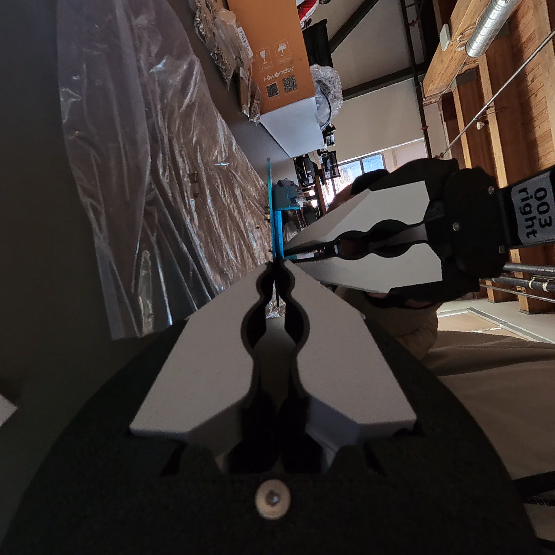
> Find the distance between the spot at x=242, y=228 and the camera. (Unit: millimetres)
274
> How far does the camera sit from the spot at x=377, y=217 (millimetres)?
175
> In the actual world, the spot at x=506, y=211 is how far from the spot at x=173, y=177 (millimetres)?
216
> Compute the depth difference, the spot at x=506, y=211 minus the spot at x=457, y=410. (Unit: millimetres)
137
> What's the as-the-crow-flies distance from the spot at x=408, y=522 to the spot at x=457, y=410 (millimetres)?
31
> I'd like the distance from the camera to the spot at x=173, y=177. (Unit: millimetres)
174
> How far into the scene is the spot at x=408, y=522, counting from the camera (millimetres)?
45
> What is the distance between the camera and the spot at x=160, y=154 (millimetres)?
163
